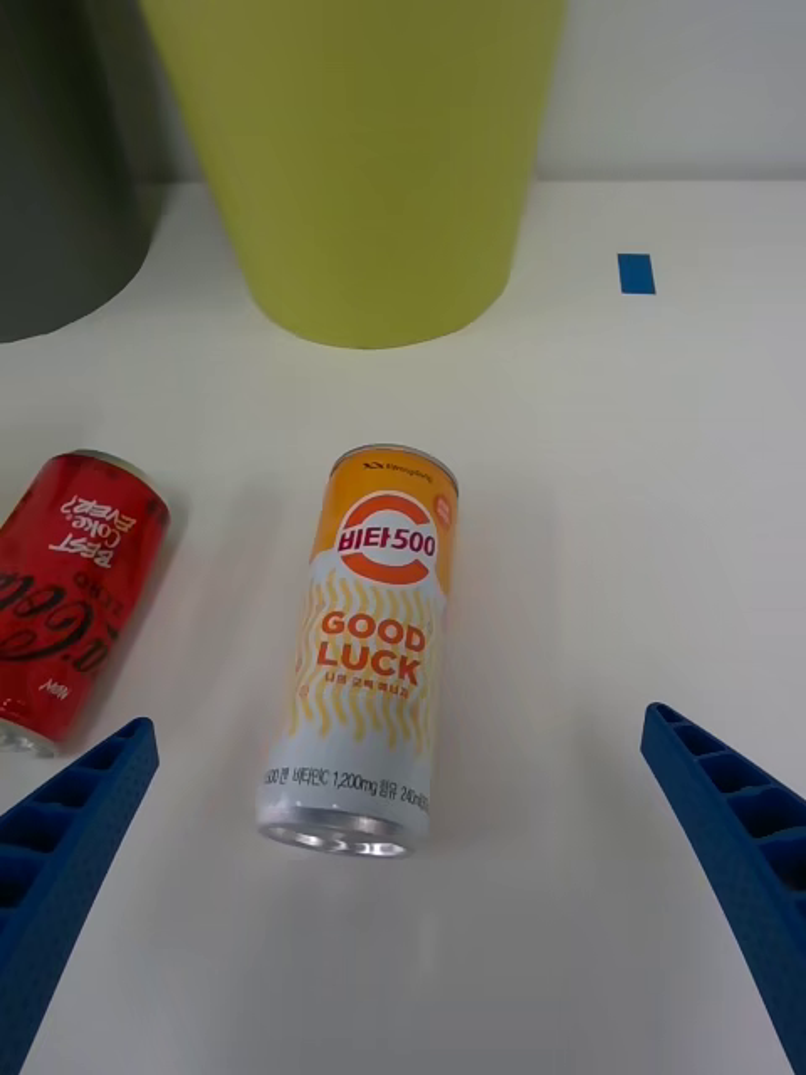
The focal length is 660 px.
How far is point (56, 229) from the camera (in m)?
0.335
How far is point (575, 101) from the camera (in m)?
0.399
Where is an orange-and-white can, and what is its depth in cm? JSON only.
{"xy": [356, 741], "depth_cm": 18.3}
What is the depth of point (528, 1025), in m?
0.188
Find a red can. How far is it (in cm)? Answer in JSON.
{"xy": [74, 561], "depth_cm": 22.7}
